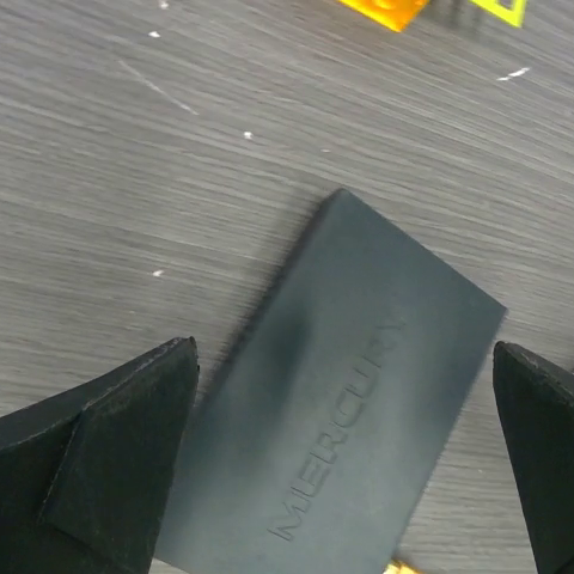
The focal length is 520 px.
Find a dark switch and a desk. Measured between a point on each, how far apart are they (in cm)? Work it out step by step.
Dark switch: pixel (348, 372), depth ≈ 21.1 cm
Desk: pixel (26, 179), depth ≈ 19.4 cm
Offset across the image ≈ 14.3 cm
Depth offset = 21.1 - 19.4 = 1.7 cm
Total distance = sqrt(offset across the image^2 + depth offset^2) = sqrt(14.3^2 + 1.7^2) = 14.4 cm
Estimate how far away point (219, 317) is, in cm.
21.8
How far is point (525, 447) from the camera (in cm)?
12.1
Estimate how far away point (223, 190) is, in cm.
22.2
